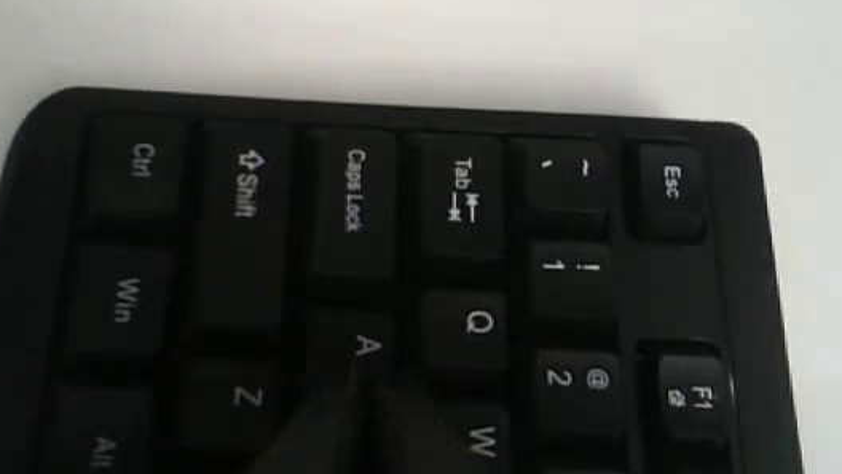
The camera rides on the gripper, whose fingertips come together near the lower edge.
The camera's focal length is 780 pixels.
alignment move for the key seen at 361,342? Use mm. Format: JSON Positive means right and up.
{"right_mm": -1, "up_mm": 12}
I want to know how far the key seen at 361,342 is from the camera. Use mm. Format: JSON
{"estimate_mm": 130}
